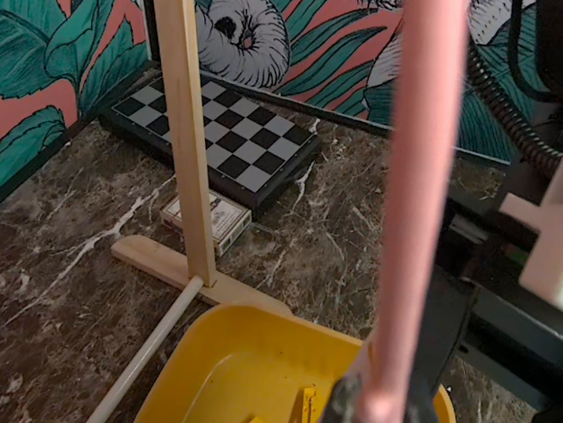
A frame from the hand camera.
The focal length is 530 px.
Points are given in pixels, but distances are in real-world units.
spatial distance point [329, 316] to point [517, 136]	42.5 cm
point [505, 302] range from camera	16.5 cm
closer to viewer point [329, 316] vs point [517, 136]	point [517, 136]
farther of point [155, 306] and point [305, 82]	point [305, 82]
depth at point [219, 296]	60.5 cm
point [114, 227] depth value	68.1 cm
